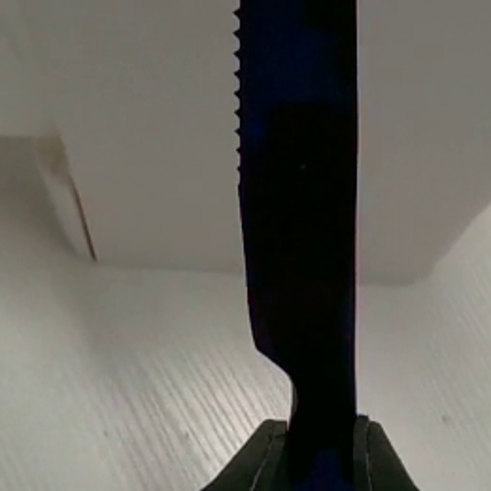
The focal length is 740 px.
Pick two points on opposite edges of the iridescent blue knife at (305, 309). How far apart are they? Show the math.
Real size ~ 1.8 cm
Opposite edges: (250, 309), (352, 309)
Apparent size = 352 - 250 = 102 px
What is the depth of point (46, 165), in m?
0.29
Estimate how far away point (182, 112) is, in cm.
24.0
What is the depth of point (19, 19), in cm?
20.0
